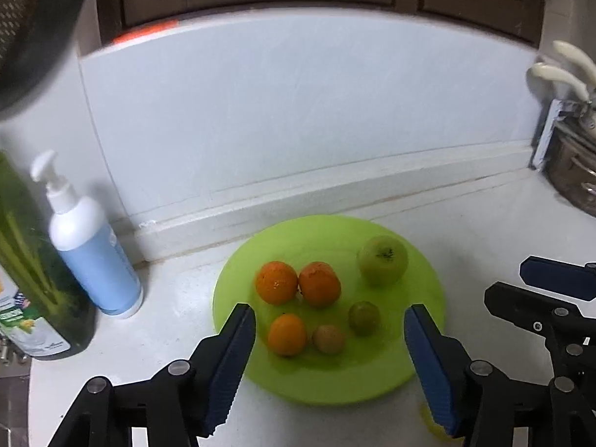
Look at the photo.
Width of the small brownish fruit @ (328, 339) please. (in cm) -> I'd estimate 2.8 centimeters.
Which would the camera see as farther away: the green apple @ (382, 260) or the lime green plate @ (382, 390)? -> The green apple, it's more distant.
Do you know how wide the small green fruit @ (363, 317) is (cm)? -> Around 2.9 centimeters across.
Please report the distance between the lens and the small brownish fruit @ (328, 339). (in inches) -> Roughly 9.2 inches.
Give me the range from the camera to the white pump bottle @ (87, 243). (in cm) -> Around 19.3 centimeters.
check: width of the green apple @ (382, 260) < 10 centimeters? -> yes
